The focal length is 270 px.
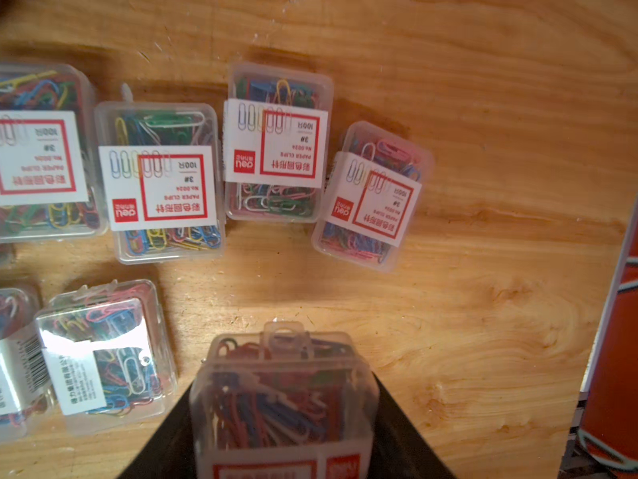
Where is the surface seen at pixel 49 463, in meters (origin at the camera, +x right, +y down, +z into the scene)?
(-0.165, 0.128, 0.147)

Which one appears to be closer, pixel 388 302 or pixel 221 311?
pixel 221 311

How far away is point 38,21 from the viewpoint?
0.11 m

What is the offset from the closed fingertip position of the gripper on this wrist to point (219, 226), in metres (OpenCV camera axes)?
(-0.040, -0.055, 0.036)

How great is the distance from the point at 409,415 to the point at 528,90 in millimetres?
237

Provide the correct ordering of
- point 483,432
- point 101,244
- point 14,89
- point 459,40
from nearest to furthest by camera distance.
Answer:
1. point 14,89
2. point 101,244
3. point 459,40
4. point 483,432

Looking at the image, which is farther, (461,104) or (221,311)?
(461,104)

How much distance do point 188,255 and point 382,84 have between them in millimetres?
146

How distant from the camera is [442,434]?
241mm

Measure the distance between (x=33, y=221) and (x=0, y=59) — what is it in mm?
74

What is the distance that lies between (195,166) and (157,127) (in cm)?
2.3

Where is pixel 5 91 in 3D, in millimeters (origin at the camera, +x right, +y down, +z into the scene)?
(-129, -57, 94)

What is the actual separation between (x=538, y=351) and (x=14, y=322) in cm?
36.5

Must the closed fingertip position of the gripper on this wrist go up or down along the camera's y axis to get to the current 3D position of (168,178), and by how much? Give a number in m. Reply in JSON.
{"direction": "up", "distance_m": 0.075}

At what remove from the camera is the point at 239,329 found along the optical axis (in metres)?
0.17

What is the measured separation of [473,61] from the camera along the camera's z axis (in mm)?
182

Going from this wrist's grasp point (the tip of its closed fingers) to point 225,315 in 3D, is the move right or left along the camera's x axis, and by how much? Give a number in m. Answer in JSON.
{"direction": "left", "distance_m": 0.048}

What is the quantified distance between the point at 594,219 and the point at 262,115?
27.5 cm

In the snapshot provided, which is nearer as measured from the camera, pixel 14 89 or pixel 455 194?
pixel 14 89

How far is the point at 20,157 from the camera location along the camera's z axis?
96 mm

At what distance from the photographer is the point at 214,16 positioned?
0.13 metres

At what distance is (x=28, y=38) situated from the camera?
4.24 inches

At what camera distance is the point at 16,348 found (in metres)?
0.11

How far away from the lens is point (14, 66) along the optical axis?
0.313ft

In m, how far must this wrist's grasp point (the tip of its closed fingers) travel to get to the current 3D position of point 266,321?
0.08

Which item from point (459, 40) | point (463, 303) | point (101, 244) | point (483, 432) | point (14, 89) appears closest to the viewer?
point (14, 89)

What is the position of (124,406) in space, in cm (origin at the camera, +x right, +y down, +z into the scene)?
(-10.4, 8.3, 13.2)
